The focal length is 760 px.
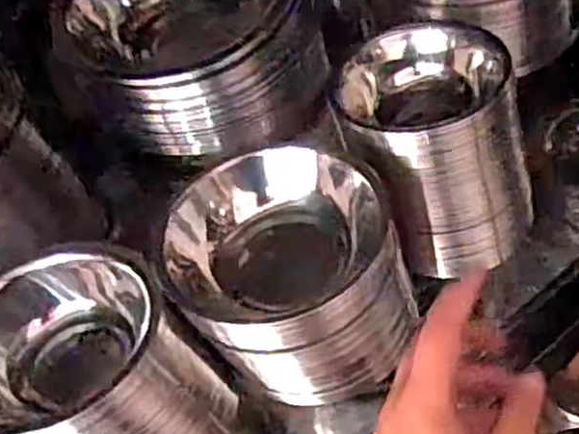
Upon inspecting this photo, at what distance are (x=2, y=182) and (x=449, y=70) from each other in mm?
308

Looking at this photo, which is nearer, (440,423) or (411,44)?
(440,423)

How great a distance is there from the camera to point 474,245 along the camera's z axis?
21.83 inches

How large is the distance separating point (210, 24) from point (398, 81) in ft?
0.61

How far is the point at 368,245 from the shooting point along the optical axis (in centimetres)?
45.0

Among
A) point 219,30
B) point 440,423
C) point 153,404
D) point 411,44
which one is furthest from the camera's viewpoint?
point 219,30

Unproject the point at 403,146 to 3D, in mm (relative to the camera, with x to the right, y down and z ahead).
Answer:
(76, -46, 493)

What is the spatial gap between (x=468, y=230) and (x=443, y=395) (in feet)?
0.73

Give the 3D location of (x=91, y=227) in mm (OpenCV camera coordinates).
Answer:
(-140, 10, 620)

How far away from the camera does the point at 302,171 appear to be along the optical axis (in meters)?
0.46

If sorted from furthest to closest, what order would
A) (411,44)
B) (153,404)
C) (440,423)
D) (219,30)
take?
(219,30), (411,44), (153,404), (440,423)

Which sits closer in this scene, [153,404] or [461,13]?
[153,404]

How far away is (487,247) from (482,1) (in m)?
0.23

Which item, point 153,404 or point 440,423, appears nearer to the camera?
point 440,423

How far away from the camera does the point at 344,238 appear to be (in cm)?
46.0

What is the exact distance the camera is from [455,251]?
558 millimetres

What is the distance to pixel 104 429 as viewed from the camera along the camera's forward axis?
0.44 m

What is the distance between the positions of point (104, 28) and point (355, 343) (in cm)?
30.4

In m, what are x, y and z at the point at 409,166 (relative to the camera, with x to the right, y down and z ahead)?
(0.081, -0.033, 0.500)

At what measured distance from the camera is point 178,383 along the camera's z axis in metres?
0.46

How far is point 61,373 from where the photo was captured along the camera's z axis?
1.559 feet

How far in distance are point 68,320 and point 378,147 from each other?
210mm

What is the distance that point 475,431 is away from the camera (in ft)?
1.11
